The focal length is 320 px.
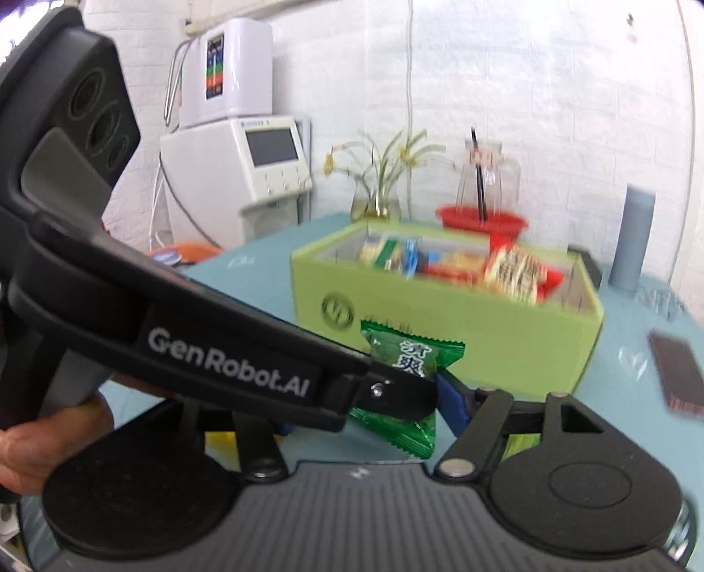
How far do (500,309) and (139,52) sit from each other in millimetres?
1252

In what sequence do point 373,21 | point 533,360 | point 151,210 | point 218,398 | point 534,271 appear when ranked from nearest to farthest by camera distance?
point 218,398
point 533,360
point 534,271
point 373,21
point 151,210

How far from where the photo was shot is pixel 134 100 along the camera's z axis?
0.743 meters

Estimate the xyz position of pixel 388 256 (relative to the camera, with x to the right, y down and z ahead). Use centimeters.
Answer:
(2.7, -3.6, 32.8)

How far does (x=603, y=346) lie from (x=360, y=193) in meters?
0.550

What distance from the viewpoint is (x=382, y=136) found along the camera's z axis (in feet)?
2.426

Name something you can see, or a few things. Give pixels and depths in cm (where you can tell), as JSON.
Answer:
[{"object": "red bowl", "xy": [480, 218]}, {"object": "grey cylinder", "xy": [634, 237], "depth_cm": 40.5}, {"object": "lime-green snack box", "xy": [484, 352], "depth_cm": 25.1}, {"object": "flower vase", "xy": [374, 198], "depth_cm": 67.7}, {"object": "dark phone", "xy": [673, 374]}, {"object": "packet", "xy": [409, 352], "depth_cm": 13.5}]

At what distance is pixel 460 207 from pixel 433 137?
192 mm

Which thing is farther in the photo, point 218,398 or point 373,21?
point 373,21

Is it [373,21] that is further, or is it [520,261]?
[373,21]

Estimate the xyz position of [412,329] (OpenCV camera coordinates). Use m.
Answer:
(0.043, 0.032, 0.276)

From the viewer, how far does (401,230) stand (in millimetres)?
415

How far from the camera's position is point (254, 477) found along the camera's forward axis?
0.051m

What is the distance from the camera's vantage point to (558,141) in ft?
1.771

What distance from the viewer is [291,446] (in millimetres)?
215

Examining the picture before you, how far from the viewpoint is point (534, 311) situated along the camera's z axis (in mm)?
217

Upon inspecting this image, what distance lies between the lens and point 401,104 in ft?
2.240

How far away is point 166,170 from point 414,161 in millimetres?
770
